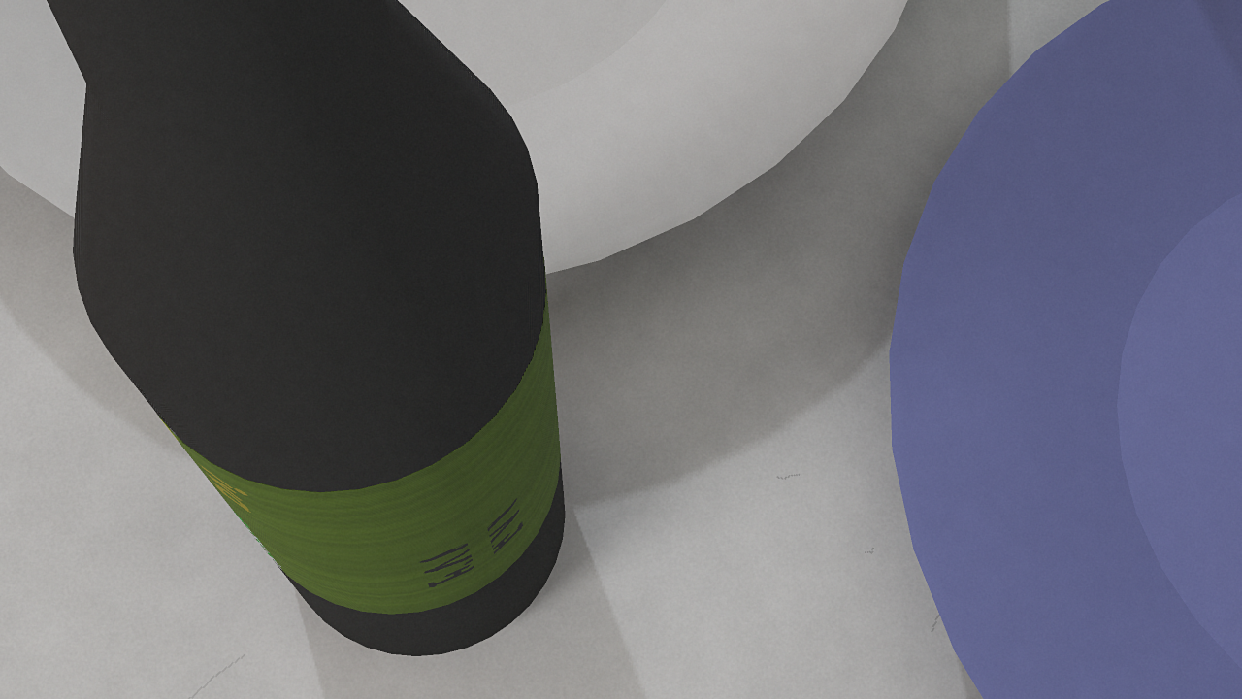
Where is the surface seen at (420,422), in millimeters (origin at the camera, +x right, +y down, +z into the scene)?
(-25, 9, 195)

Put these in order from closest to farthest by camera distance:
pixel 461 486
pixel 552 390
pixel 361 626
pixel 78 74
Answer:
pixel 461 486
pixel 552 390
pixel 361 626
pixel 78 74

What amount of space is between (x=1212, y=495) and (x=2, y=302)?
0.267 meters

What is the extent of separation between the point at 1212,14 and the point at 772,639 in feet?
0.585

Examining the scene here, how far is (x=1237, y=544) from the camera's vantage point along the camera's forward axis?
0.322m

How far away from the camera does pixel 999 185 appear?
34.1cm

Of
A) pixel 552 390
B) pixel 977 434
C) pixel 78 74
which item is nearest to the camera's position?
pixel 552 390

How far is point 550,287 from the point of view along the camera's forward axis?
34.7 centimetres

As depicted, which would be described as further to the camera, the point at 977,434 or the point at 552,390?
the point at 977,434

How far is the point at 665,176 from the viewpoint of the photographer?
1.102 feet

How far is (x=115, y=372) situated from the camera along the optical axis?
0.339 meters

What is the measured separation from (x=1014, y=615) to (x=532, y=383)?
13.1 centimetres

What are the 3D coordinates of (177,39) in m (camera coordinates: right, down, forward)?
(-0.039, -0.027, 0.135)

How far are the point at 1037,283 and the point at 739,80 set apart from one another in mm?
80

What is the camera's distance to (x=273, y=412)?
0.184 meters

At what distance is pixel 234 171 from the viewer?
155 mm

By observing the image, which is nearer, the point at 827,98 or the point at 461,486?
the point at 461,486

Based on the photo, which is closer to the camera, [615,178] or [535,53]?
[615,178]

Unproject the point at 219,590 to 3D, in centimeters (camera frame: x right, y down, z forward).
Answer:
(-8.3, 5.0, 32.0)

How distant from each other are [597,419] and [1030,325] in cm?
9.6

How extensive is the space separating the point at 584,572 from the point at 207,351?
0.157 metres

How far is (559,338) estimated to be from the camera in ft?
1.124

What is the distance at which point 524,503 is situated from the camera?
0.260 meters
